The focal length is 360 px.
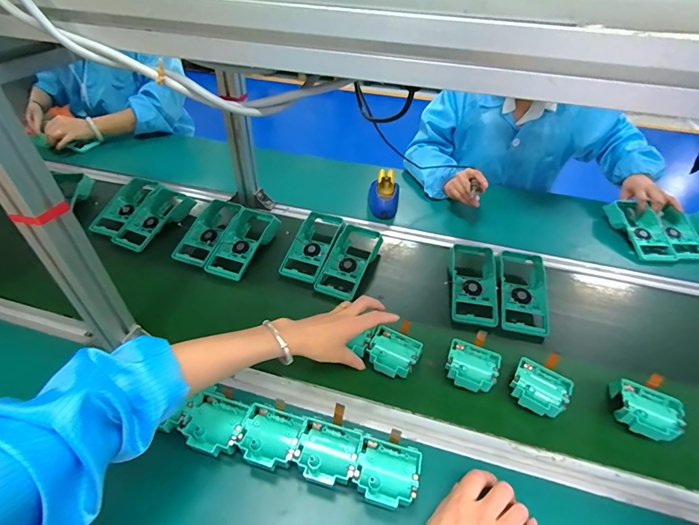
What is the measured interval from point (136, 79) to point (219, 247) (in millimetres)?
776

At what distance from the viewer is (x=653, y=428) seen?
0.495 metres

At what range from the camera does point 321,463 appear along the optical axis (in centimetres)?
42.9

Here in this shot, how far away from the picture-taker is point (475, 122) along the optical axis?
1.016m

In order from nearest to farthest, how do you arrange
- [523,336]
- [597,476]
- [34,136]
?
[597,476]
[523,336]
[34,136]

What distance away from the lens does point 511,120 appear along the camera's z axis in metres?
0.979

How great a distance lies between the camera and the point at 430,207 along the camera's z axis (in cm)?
96.5

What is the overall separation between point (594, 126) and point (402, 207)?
57.0 cm

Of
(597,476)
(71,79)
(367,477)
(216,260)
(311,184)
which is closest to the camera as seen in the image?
(367,477)

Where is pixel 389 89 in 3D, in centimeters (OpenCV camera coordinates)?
(25.6, -110.8, 233.1)

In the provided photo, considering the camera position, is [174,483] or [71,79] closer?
[174,483]

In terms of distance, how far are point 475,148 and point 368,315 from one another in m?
0.733

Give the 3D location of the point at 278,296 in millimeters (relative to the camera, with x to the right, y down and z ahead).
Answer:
(-137, 66, 701)

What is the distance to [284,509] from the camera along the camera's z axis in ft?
1.388

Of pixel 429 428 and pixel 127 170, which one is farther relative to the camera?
pixel 127 170

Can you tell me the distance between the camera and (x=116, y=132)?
1.158 meters

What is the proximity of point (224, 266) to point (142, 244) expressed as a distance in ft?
0.638

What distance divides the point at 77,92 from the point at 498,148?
136.2 cm

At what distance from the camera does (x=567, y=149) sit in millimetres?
1022

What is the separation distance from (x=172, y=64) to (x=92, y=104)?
1.228 metres

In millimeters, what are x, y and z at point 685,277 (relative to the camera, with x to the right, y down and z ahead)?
(735, 32, 794)

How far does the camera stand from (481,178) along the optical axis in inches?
32.94

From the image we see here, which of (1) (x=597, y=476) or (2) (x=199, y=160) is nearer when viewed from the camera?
(1) (x=597, y=476)
